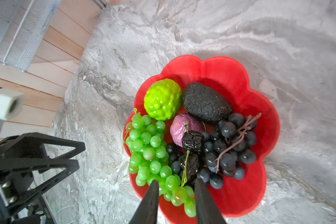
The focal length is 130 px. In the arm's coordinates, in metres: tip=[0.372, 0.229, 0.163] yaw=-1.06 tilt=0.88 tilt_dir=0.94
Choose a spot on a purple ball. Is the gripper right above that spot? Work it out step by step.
Purple ball: pixel (182, 127)
Going straight down, the gripper lands at: (204, 173)
Error right in the picture ≈ -0.030 m
Error up in the picture ≈ 0.059 m
Picture right, in the arm's axes = (cos(yaw), sin(yaw)) = (cos(-1.06), sin(-1.06)) = (0.489, -0.872)
Picture up, in the arm's axes = (-sin(yaw), cos(yaw)) = (0.872, 0.489)
Move = error right × picture right + error up × picture up = -0.030 × (0.489, -0.872) + 0.059 × (0.872, 0.489) = (0.037, 0.055) m
New position = tip + move = (0.372, 0.229) + (0.037, 0.055) = (0.409, 0.284) m
Length of the move = √(0.037² + 0.055²) = 0.066 m
Lined up (within 0.02 m)? 0.066 ≥ 0.02, so no
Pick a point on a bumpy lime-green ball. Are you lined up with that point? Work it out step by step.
Bumpy lime-green ball: pixel (162, 100)
Going straight down, the gripper lands at: (204, 173)
Error right in the picture ≈ -0.056 m
Error up in the picture ≈ 0.101 m
Picture right, in the arm's axes = (cos(yaw), sin(yaw)) = (cos(-1.06), sin(-1.06)) = (0.489, -0.872)
Picture up, in the arm's axes = (-sin(yaw), cos(yaw)) = (0.872, 0.489)
Move = error right × picture right + error up × picture up = -0.056 × (0.489, -0.872) + 0.101 × (0.872, 0.489) = (0.061, 0.098) m
New position = tip + move = (0.372, 0.229) + (0.061, 0.098) = (0.433, 0.327) m
Length of the move = √(0.061² + 0.098²) = 0.115 m
Lined up (within 0.02 m)? 0.115 ≥ 0.02, so no
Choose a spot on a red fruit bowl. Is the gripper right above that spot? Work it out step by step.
Red fruit bowl: pixel (229, 65)
Going straight down, the gripper lands at: (204, 173)
Error right in the picture ≈ 0.049 m
Error up in the picture ≈ 0.145 m
Picture right, in the arm's axes = (cos(yaw), sin(yaw)) = (cos(-1.06), sin(-1.06)) = (0.489, -0.872)
Picture up, in the arm's axes = (-sin(yaw), cos(yaw)) = (0.872, 0.489)
Move = error right × picture right + error up × picture up = 0.049 × (0.489, -0.872) + 0.145 × (0.872, 0.489) = (0.150, 0.028) m
New position = tip + move = (0.372, 0.229) + (0.150, 0.028) = (0.522, 0.257) m
Length of the move = √(0.150² + 0.028²) = 0.153 m
Lined up (within 0.02 m)? 0.153 ≥ 0.02, so no
